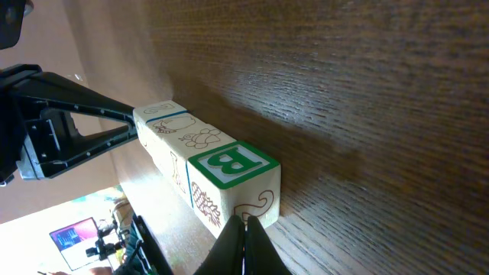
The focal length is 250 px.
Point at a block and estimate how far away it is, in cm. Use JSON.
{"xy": [233, 172], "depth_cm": 9.9}
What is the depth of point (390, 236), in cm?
7.1
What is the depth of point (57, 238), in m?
2.131
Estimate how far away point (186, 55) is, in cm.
14.9
